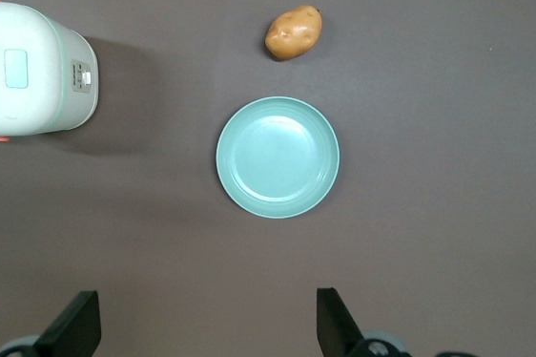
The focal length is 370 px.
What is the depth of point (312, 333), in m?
0.66
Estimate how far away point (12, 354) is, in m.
0.09
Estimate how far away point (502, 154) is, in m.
0.61
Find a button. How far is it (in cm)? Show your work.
Pixel: (15, 58)
Edges: (16, 50), (16, 88)
Size in the image = 88 - 50 = 38 px
Physical size: about 4.4 cm
Distance from the camera = focal length * physical size / size in the image = 370 * 4.4 / 38 = 42.8 cm
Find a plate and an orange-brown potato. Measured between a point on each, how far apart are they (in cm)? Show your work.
Plate: at (278, 146), depth: about 60.9 cm
Orange-brown potato: at (293, 33), depth: about 54.2 cm
Difference in the image plane: about 16.5 cm
Depth difference = 60.9 - 54.2 = 6.7 cm
Straight-line distance = sqrt(difference in the image plane^2 + depth difference^2) = sqrt(16.5^2 + 6.7^2) = 17.8 cm
